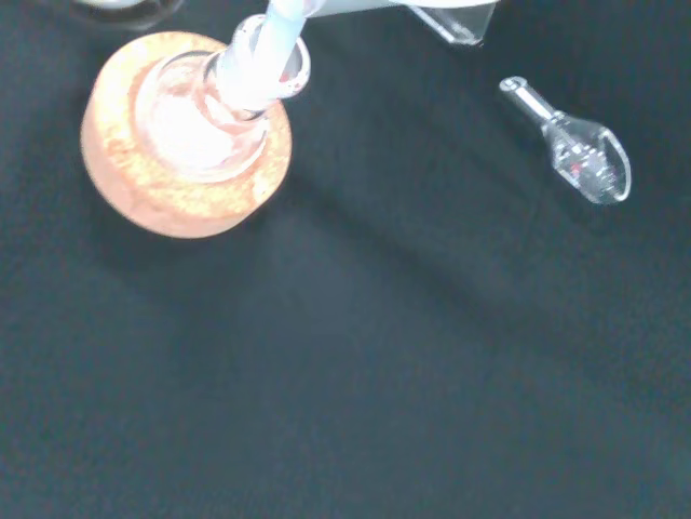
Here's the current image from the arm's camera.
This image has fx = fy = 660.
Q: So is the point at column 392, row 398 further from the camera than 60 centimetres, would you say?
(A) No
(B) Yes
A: A
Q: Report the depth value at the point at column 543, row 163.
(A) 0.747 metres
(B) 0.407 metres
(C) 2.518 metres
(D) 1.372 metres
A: B
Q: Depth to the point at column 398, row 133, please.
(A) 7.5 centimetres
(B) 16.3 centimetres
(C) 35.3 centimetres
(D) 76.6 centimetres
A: C
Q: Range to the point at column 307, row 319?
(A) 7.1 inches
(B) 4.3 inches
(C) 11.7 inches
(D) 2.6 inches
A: C
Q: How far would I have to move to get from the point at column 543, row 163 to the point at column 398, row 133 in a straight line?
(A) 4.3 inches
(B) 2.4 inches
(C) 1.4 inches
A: A
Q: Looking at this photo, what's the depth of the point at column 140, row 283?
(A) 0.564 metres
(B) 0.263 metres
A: B
